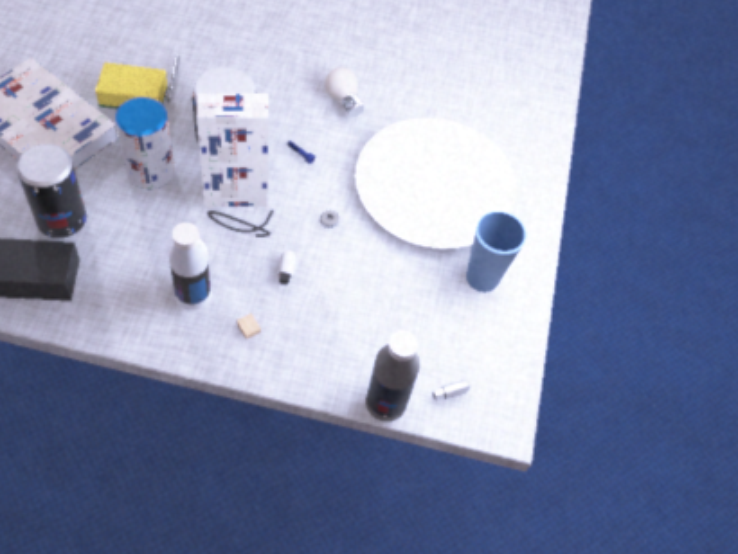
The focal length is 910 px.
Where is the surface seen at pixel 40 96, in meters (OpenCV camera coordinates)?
(-0.465, -0.256, 1.280)

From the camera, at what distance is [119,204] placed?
1235 mm

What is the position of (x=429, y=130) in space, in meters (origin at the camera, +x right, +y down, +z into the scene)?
(0.090, -0.218, 1.341)

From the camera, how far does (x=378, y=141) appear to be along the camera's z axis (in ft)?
4.318

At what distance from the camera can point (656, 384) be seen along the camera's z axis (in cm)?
215.3

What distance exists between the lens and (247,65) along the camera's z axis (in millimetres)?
1390

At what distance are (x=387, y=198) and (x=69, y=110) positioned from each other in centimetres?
46.5

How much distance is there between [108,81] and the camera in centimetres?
129.9

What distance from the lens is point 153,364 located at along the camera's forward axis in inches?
44.02

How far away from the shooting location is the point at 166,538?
72.98 inches

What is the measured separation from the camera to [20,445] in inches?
75.70

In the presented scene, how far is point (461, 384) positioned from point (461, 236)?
0.734 feet
